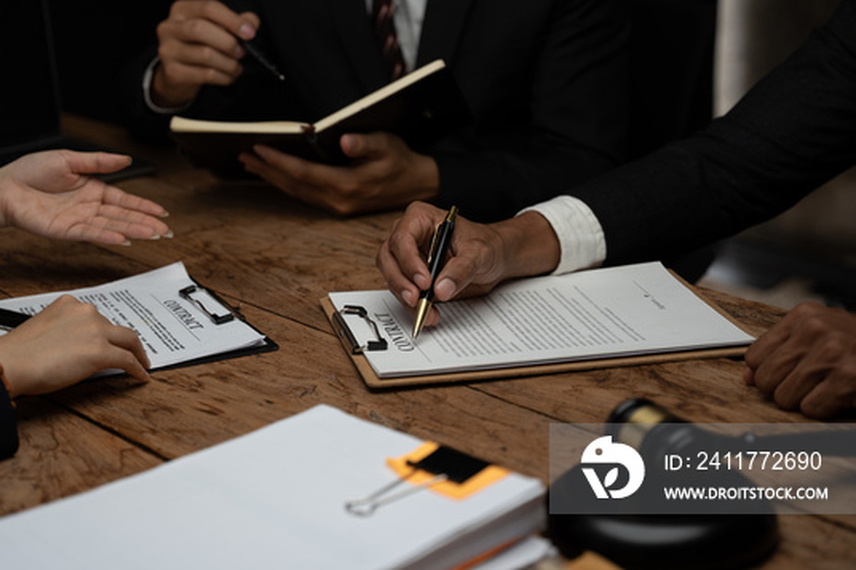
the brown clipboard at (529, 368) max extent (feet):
1.0
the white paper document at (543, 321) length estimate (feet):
1.0
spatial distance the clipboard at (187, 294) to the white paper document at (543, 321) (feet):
0.9
